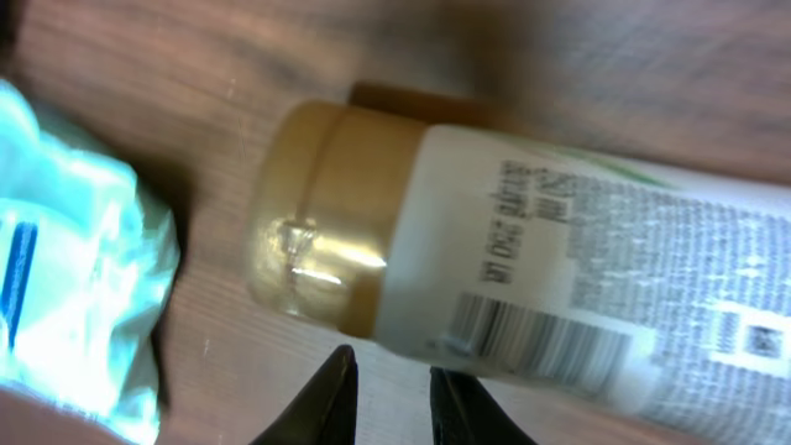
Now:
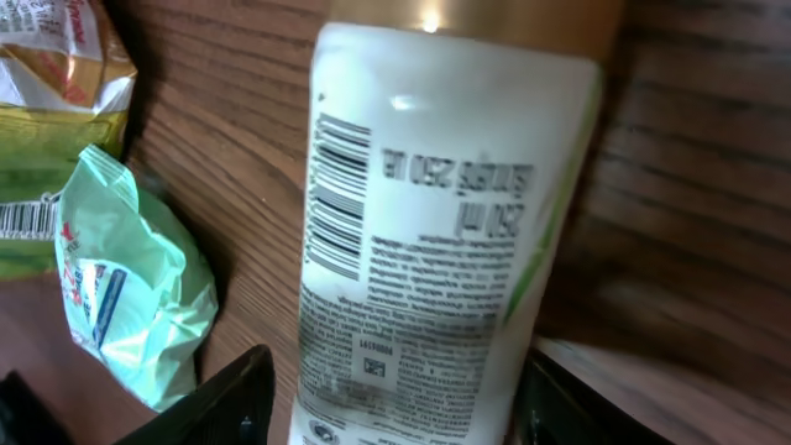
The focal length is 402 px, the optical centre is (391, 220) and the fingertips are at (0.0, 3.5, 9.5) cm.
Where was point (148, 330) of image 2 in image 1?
[87, 299]
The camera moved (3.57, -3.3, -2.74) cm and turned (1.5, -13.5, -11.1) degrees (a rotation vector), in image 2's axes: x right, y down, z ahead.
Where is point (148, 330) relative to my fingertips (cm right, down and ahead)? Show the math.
In image 1: (87, 299)
Lens distortion: small
With the camera's turn undone = (87, 299) rotated by (-1.5, 13.5, 11.1) degrees = (206, 255)
Shift in y = 255 - 330 = -75 px
Pixels from centre = 255 - 220 = 35 px
Depth = (focal length · move down - pixels from centre · move ahead) / shift = (402 · (-3.3) - 35 · (-2.74)) / (-75) = (-1326.6 - (-95.9)) / (-75) = -1230.7 / (-75) = 16.4 cm
Right of the camera = (x - centre x) · depth / focal length = (148 - 391) · 16.4 / 402 = -9.9 cm
Down from the camera = (y - centre y) · depth / focal length = (330 - 220) · 16.4 / 402 = 4.5 cm
From the fingertips = (right, down, depth) - fingertips = (-9.9, 4.5, 16.4) - (0.0, 3.5, 9.5) = (-9.9, 1.0, 6.9) cm
Would closing now pinch that exact spot? no
